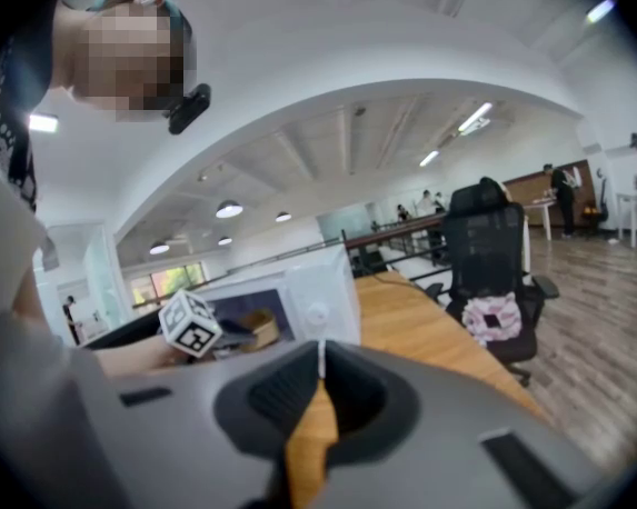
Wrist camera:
Query: Is it the case that pixel x=269, y=137 is closer to the camera than pixel x=292, y=180? Write 1 for yes and 0 for no.
Result: 1
Query: Depth reading at pixel x=288, y=221 (feet)?
Result: It's 18.1 feet away.
Query: distance from camera to pixel x=407, y=301 (feet)?
Result: Estimated at 1.8 feet.
Query: Which is further into the scene, pixel x=378, y=207 or pixel x=286, y=309?
Result: Pixel x=378, y=207 is the more distant one.
Query: If you measured straight from pixel x=269, y=137 to pixel x=292, y=180 with a ruler, what would you get (feet)?
Result: Approximately 7.2 feet.
Query: depth from camera for pixel x=339, y=228
(in feet)
Result: I'd say 17.6 feet.
